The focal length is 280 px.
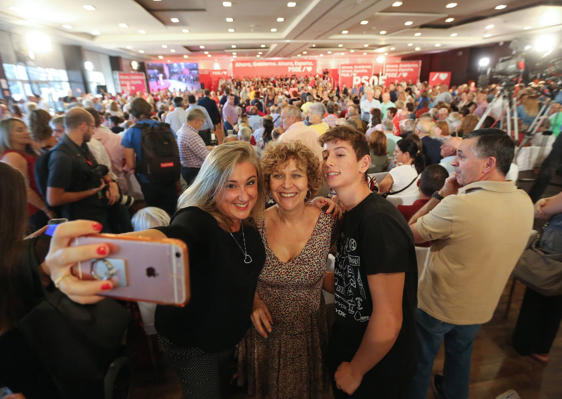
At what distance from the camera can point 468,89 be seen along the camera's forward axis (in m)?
13.5

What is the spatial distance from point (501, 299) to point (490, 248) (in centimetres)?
198

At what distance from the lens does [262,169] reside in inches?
51.6

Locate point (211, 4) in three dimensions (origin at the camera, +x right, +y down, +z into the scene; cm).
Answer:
(-175, -490, 704)

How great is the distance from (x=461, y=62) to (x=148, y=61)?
62.7ft

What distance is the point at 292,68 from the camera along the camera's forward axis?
14.3 meters

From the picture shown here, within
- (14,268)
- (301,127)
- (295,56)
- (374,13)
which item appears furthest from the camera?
(295,56)

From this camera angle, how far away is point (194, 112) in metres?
3.62

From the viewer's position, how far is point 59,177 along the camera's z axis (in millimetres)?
2104

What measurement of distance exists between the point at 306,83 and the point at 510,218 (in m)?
14.0

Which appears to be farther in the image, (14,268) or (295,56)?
(295,56)

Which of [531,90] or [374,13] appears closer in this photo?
[531,90]

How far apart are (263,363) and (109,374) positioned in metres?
0.71

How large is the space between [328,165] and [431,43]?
1590cm

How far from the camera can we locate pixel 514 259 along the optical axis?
4.58 feet

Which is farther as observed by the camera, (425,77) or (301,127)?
(425,77)

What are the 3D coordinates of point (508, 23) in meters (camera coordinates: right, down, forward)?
(7.73, -5.98, 9.52)

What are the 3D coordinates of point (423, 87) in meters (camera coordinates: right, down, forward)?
(6.54, -5.12, 12.87)

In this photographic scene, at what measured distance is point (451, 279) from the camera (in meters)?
1.42

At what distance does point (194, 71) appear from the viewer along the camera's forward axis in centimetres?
1656

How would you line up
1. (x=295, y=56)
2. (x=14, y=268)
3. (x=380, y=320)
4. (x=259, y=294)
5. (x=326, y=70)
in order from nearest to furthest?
(x=14, y=268), (x=380, y=320), (x=259, y=294), (x=326, y=70), (x=295, y=56)

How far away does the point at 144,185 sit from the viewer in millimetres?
3299

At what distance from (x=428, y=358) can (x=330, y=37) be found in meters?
12.4
